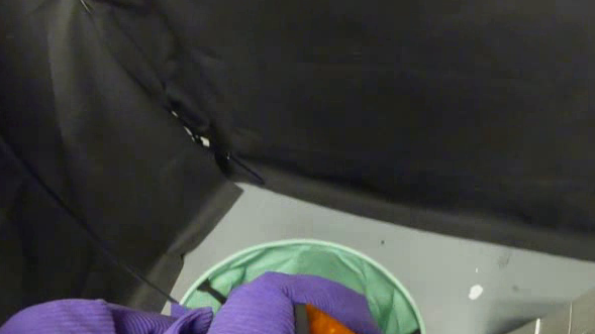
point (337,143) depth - 74.8 centimeters
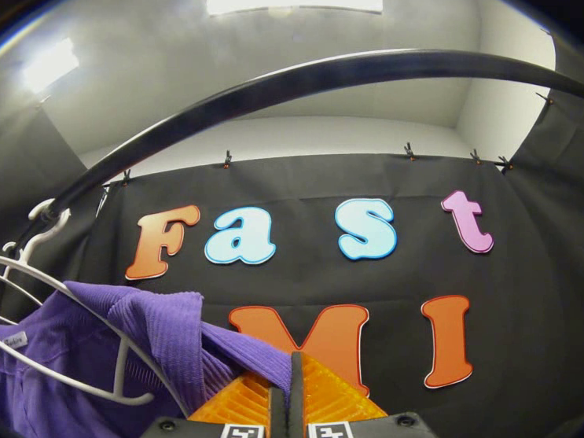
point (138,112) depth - 169.8 centimeters
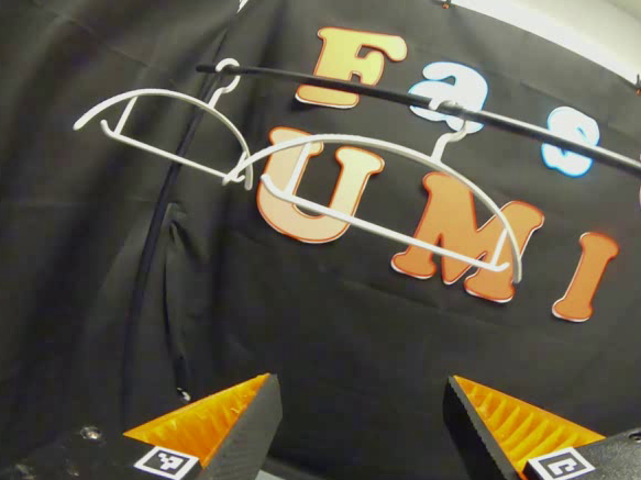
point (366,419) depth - 82.1 centimeters
